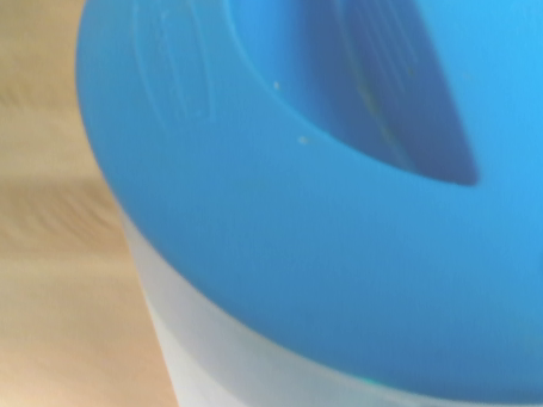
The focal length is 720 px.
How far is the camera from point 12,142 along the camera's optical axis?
1.559ft

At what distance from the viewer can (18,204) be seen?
1.498 feet

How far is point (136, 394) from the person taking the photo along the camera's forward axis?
41.4 cm

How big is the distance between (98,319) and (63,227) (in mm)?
63

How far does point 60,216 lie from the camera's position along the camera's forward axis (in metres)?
0.46

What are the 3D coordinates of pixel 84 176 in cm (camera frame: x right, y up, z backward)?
(-11.9, 1.8, -46.9)

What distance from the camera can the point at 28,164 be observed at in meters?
0.47

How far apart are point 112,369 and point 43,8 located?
0.26 meters

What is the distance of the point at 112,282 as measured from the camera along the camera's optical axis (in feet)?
1.44

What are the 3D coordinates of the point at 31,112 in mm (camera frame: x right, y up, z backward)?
(-157, 60, -486)

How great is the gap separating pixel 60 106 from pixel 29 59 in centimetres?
4.4

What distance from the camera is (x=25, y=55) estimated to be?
0.50 meters

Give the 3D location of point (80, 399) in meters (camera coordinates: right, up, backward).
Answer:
(-0.106, -0.109, -0.411)

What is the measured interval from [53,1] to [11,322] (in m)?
0.23

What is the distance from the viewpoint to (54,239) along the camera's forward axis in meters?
0.45

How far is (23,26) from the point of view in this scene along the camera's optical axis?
1.687 ft

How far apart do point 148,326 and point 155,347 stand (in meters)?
0.01

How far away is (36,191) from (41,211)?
0.01m
